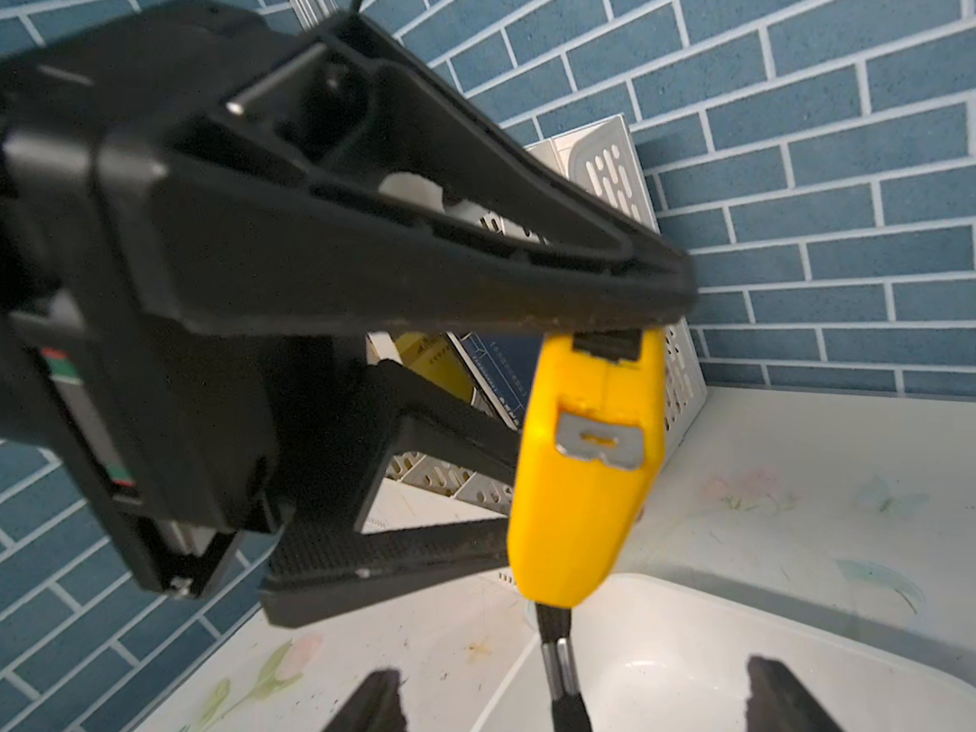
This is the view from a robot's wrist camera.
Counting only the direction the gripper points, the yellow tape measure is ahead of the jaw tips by 0.017 m.
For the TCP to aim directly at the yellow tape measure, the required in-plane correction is 0.005 m to the right and 0.039 m up.
